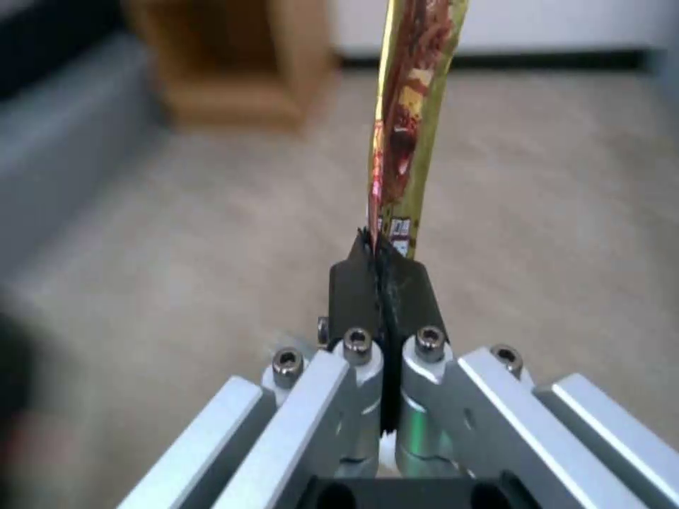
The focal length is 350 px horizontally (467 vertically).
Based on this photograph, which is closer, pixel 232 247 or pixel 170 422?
pixel 170 422

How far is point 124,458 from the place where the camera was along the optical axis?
0.43 m

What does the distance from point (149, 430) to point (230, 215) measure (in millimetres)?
348

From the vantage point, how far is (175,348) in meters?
0.52

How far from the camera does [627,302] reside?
0.48 metres

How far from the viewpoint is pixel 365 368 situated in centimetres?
9.3

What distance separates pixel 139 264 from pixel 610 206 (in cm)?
85.9

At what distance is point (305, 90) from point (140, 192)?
1.427ft

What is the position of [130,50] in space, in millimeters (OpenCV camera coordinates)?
(-515, -377, 838)

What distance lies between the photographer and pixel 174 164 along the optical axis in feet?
2.78

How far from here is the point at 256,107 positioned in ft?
2.80

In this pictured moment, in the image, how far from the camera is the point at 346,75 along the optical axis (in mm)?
1055

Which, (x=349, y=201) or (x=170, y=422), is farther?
(x=349, y=201)

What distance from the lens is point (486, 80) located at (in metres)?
0.93

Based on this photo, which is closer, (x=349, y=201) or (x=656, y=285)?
(x=656, y=285)

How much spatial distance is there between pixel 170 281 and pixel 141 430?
21.4 cm

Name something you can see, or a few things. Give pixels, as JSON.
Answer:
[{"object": "gold-brown wrapper", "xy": [407, 106]}]

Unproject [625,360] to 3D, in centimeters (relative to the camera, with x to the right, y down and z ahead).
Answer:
(36.4, 10.2, 43.2)
